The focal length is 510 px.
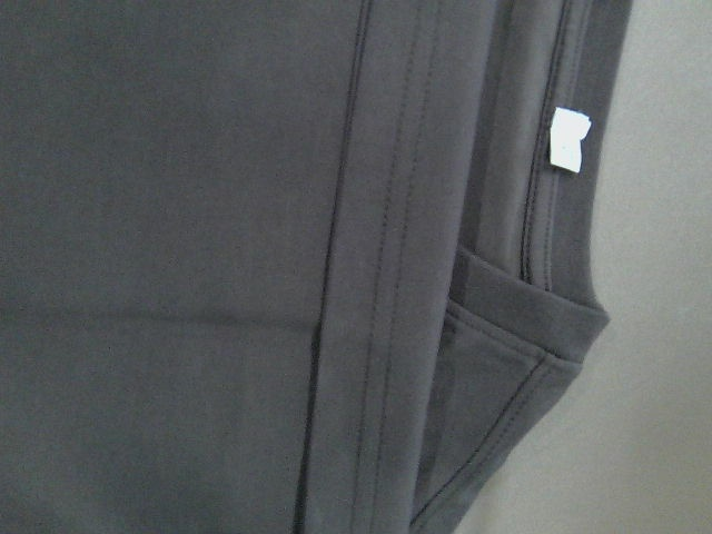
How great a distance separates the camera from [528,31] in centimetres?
16.4

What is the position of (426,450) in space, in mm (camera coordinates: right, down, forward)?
(22, 60, 167)

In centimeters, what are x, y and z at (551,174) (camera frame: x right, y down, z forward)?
(6.4, -3.0, 16.9)

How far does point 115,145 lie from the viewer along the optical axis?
0.15m

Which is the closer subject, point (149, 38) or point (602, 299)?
point (149, 38)

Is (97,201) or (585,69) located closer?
(97,201)

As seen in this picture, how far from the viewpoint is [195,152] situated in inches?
5.94

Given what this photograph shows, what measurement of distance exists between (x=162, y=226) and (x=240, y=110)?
0.135ft

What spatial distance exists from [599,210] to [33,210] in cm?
17.6

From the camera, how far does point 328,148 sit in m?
0.16

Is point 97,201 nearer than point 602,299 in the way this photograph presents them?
Yes

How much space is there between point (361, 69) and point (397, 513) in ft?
0.46

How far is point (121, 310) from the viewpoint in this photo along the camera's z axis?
0.491ft

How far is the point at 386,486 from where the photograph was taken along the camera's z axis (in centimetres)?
16.4

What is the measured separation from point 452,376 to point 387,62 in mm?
101

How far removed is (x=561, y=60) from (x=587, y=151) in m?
0.03

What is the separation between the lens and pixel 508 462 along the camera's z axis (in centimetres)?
17.3

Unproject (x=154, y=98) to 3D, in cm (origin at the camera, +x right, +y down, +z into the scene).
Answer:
(-5.9, -4.8, 14.8)

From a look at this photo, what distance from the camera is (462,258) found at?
167mm

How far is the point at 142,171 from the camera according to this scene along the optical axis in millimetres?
149

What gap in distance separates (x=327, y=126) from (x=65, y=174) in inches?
3.01
